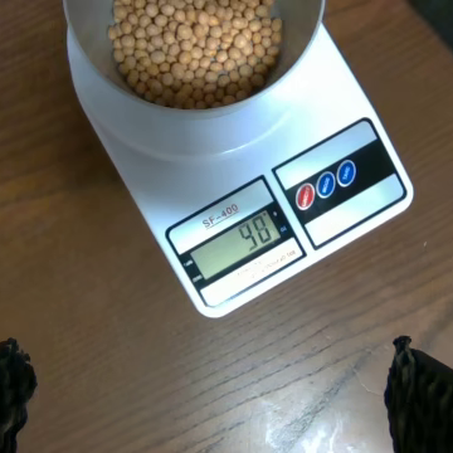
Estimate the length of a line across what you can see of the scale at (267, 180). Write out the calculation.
True size ≈ 15.2 cm
Edges: (126, 185), (345, 62)
Size in pixels = sqrt((345 - 126)^2 + (185 - 62)^2) = 251 px
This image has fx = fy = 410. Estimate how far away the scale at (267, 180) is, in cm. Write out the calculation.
Depth = focal length * true size / size in pixels = 410 * 15.2 / 251 = 24.8 cm
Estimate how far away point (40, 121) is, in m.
0.265
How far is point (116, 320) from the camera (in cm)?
25.8
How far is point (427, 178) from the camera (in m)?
0.266
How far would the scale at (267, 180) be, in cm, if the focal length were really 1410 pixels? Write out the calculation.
Depth = focal length * true size / size in pixels = 1410 * 15.2 / 251 = 85.4 cm
